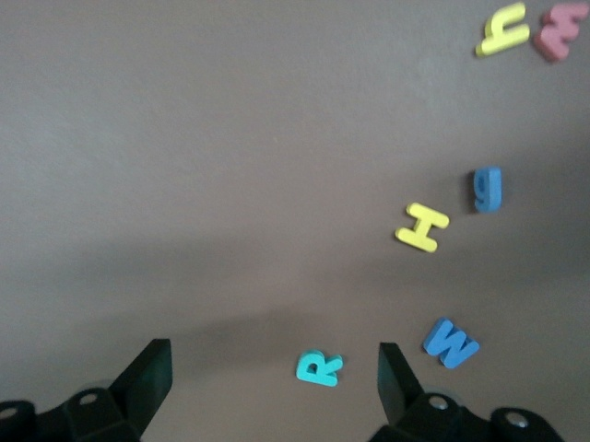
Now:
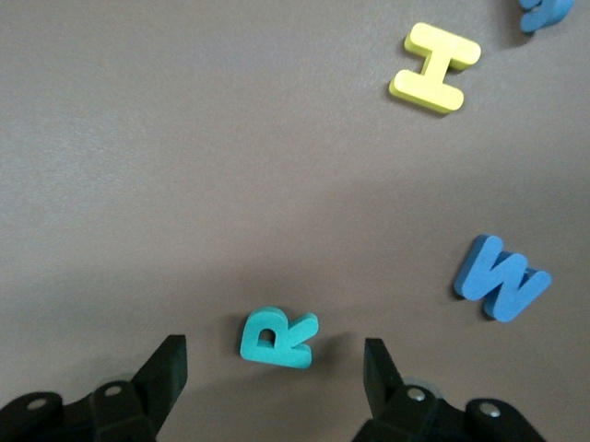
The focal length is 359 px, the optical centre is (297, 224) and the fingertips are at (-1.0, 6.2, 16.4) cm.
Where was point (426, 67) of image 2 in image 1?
[416, 227]
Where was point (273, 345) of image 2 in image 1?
[315, 372]
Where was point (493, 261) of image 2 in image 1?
[447, 333]
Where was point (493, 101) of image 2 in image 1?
[455, 246]
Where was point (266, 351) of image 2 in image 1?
[312, 375]
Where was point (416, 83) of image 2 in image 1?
[410, 236]
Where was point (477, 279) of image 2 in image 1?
[437, 343]
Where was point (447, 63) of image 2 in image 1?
[429, 226]
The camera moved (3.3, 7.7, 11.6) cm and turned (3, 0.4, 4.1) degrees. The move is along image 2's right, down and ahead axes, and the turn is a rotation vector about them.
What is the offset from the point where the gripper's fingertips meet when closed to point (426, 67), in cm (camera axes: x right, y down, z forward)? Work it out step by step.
Match in image 1: (416, 227)
Lens distortion: small
Without the rotation = (416, 227) rotated by (-3, -0.4, -4.1) degrees = (414, 237)
Disparity in y = 237 - 67 = 170 px
Pixels from centre = 237 - 224 = 13 px
Depth = (focal length * move down - pixels from centre * move ahead) / disparity = (359 * 7.7 - 13 * 11.6) / 170 = (2764.3 - 150.8) / 170 = 2613.5 / 170 = 15.4 cm
Right of the camera = (x - centre x) * depth / focal length = (426 - 297) * 15.4 / 359 = 5.5 cm
Down from the camera = (y - centre y) * depth / focal length = (67 - 224) * 15.4 / 359 = -6.7 cm
Offset = (right, down, depth) - fingertips = (5.5, -6.7, 15.4) - (-1.0, 6.2, 16.4) = (6.5, -12.9, -1.0) cm
If I closed now, would that point be between the fingertips? no
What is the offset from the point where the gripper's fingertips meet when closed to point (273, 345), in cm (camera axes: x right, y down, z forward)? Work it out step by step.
Match in image 1: (315, 372)
Lens distortion: small
Without the rotation = (315, 372) rotated by (-3, -0.4, -4.1) degrees = (324, 393)
Disparity in x = 324 - 273 = 51 px
Pixels from centre = 324 - 297 = 27 px
Depth = (focal length * move right - pixels from centre * move ahead) / disparity = (359 * 3.3 - 27 * 11.6) / 51 = (1184.7 - 313.2) / 51 = 871.5 / 51 = 17.1 cm
Right of the camera = (x - centre x) * depth / focal length = (273 - 297) * 17.1 / 359 = -1.1 cm
Down from the camera = (y - centre y) * depth / focal length = (345 - 224) * 17.1 / 359 = 5.8 cm
Offset = (right, down, depth) - fingertips = (-1.1, 5.8, 17.1) - (-1.0, 6.2, 16.4) = (-0.1, -0.4, 0.7) cm
If I closed now, would that point be between the fingertips? maybe
